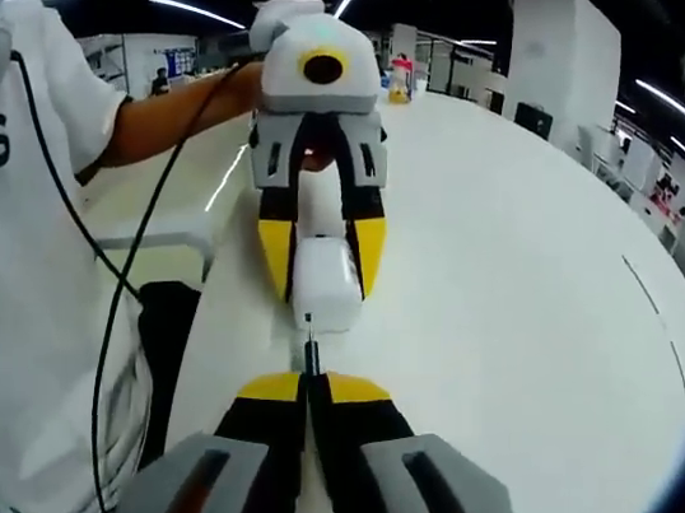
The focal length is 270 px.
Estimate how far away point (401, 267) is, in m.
0.199
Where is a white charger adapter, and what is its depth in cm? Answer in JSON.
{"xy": [327, 295], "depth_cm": 13.7}
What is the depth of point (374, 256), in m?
0.162
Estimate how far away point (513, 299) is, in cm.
17.1
